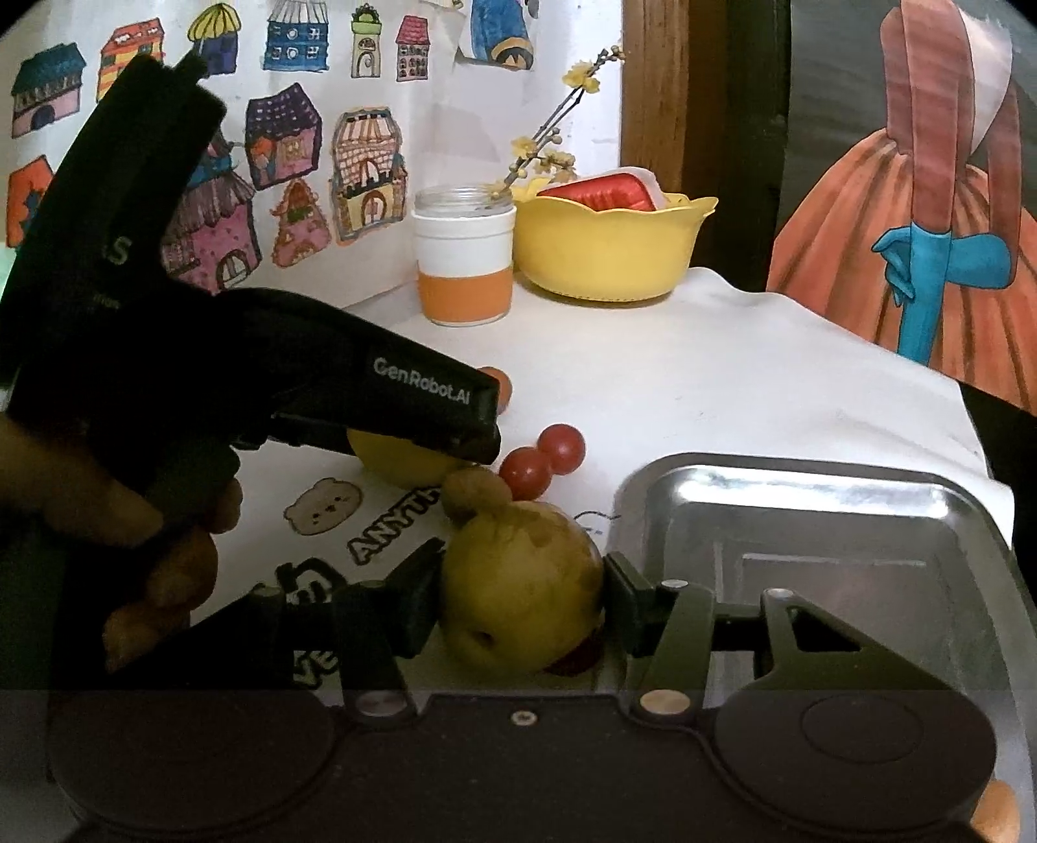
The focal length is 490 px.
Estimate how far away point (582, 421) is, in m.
0.278
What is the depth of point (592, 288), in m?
0.404
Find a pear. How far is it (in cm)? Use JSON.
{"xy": [520, 587], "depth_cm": 11.0}
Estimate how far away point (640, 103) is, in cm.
44.4
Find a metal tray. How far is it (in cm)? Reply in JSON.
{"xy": [901, 554], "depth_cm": 17.5}
